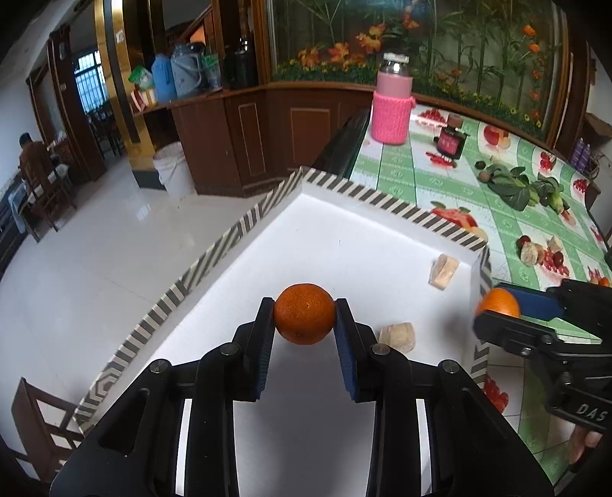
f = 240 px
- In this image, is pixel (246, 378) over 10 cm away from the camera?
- No.
